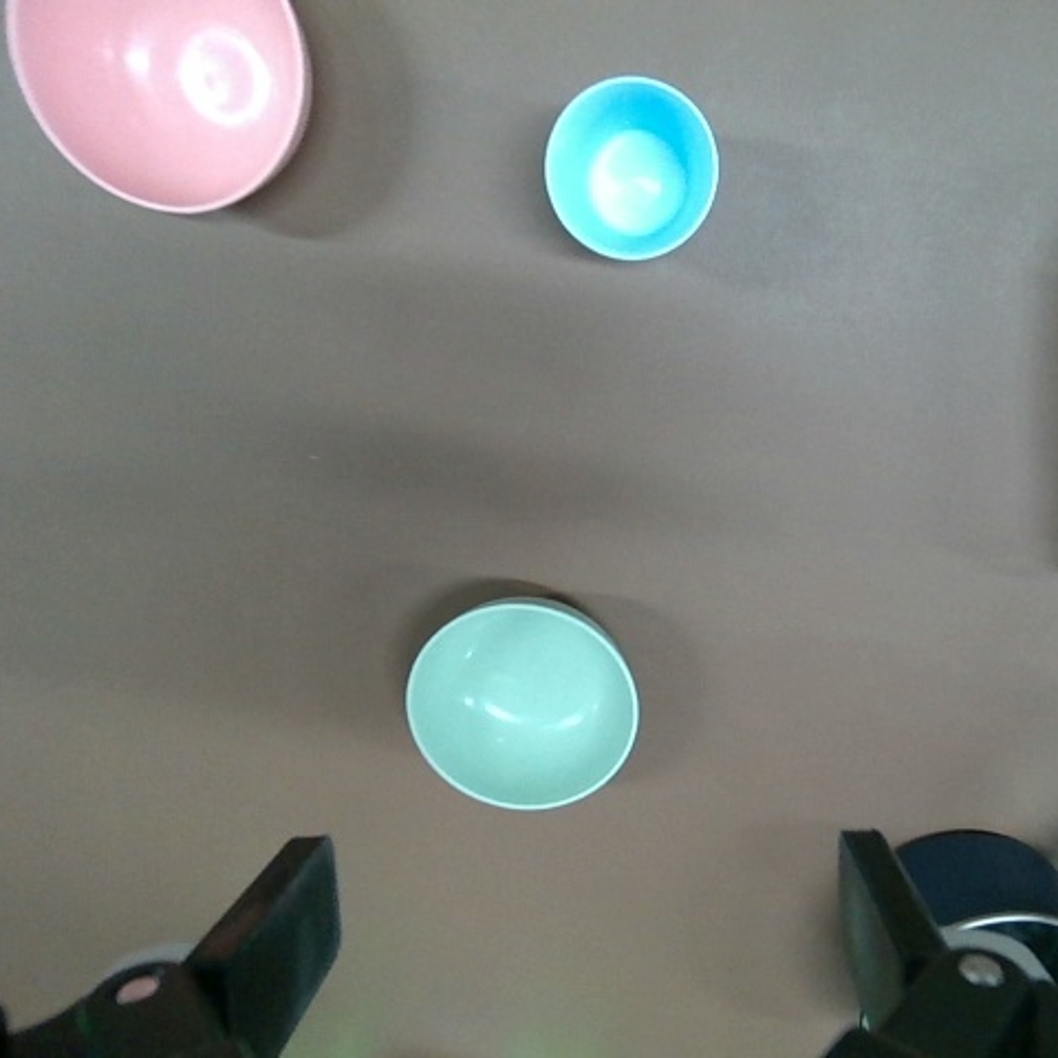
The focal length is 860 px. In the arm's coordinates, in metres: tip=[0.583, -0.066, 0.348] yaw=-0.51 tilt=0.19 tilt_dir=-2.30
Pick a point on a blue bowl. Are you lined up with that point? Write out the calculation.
Blue bowl: at (629, 159)
Going straight down, the gripper lands at: (647, 454)
Gap right in the picture ≈ -0.007 m
Gap up in the picture ≈ 0.159 m
Picture right, in the arm's axes = (cos(yaw), sin(yaw)) = (cos(-0.51), sin(-0.51)) = (0.873, -0.488)
Picture up, in the arm's axes = (-sin(yaw), cos(yaw)) = (0.488, 0.873)
Move = gap right * picture right + gap up * picture up = -0.007 * (0.873, -0.488) + 0.159 * (0.488, 0.873) = (0.071, 0.142) m
Target = tip + move = (0.583, -0.066) + (0.071, 0.142) = (0.654, 0.076) m
Distance to move = sqrt(0.071^2 + 0.142^2) = 0.159 m
Lined up (within 0.02 m)? 0.159 >= 0.02, so no
